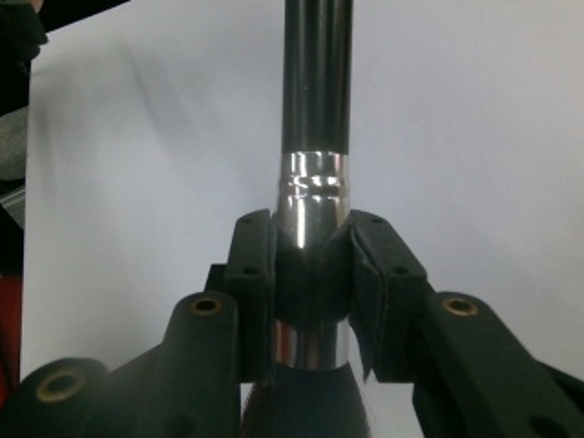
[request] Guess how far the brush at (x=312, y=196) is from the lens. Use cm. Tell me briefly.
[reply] In this image, the depth of the brush at (x=312, y=196) is roughly 7.7 centimeters.
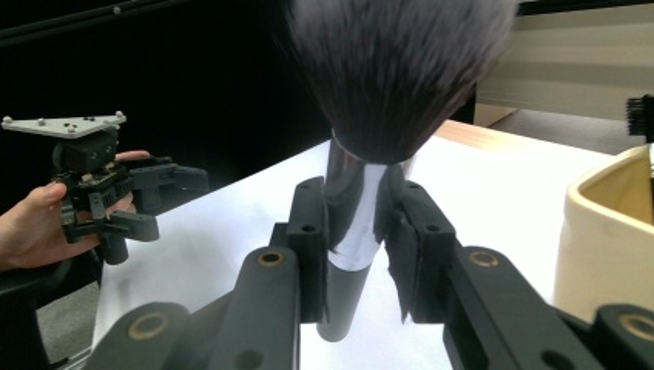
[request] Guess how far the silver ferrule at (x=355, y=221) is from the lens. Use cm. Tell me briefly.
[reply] In this image, the depth of the silver ferrule at (x=355, y=221) is roughly 9.1 centimeters.
